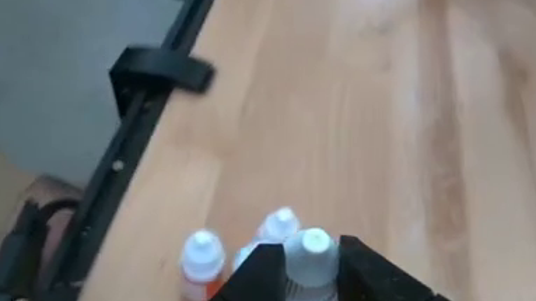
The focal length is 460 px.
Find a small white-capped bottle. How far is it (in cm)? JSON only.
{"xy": [202, 261], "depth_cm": 17.5}
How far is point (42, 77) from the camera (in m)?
1.358
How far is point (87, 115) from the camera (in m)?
1.291
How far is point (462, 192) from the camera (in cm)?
26.2
